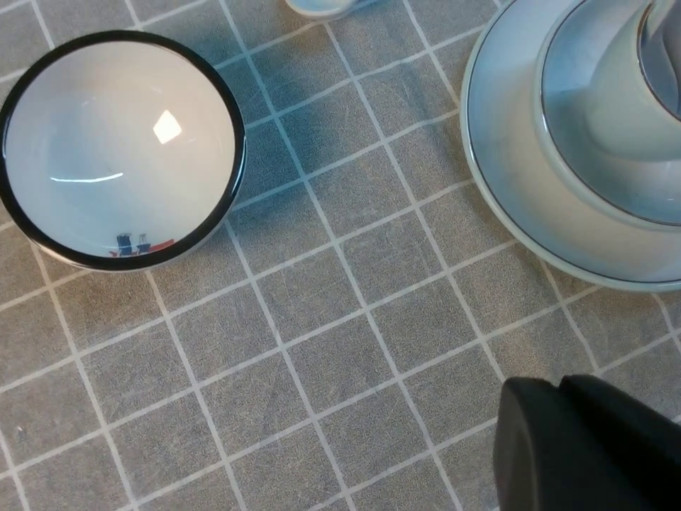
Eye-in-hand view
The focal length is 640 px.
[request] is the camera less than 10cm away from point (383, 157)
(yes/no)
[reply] no
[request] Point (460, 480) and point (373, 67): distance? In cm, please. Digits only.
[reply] 22.4
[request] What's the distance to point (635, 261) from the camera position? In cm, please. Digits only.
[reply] 33.9
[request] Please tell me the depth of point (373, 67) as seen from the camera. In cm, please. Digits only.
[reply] 36.0
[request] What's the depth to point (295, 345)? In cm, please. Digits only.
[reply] 32.8
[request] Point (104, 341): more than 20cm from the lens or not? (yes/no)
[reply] yes
